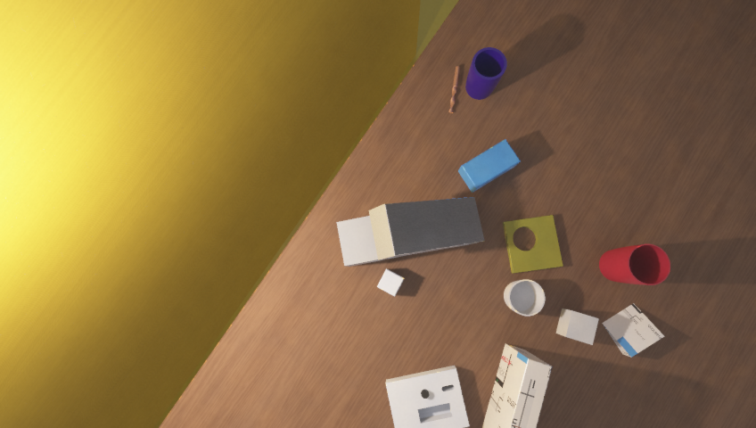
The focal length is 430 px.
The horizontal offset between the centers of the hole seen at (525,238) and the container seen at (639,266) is 13.3 cm.
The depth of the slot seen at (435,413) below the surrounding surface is 1.9 cm.
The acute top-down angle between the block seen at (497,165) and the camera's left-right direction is 31 deg.
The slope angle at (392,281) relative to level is 0 deg.
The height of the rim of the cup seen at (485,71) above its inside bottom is 6.6 cm.
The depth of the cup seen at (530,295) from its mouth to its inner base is 3.2 cm.
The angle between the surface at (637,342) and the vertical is 66 deg.
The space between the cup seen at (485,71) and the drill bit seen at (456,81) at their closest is 1.2 cm.
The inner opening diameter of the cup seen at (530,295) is 4.4 cm.
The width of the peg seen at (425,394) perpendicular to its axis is 1.1 cm.
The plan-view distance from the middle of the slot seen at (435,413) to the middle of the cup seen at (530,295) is 19.7 cm.
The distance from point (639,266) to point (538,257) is 13.4 cm.
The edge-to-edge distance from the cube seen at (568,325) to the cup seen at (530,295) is 3.7 cm.
